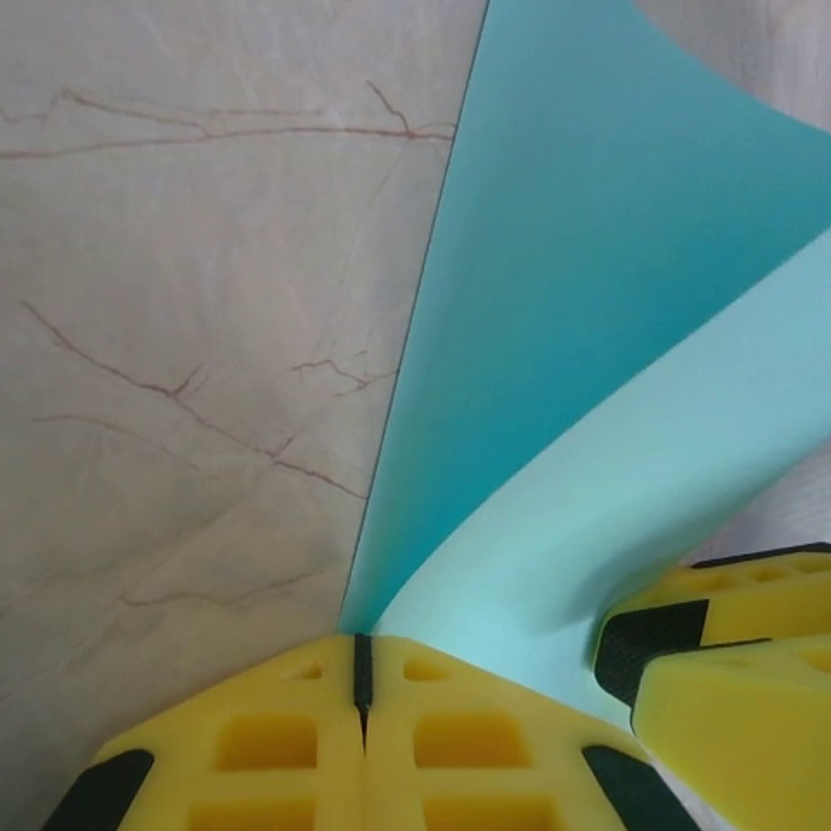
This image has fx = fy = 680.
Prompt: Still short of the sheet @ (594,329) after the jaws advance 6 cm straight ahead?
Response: No.

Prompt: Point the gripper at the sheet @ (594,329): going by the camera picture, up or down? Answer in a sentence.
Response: I'd say up.

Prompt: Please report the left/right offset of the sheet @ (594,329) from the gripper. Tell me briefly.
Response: 3.5 cm right to line up with the sheet @ (594,329).

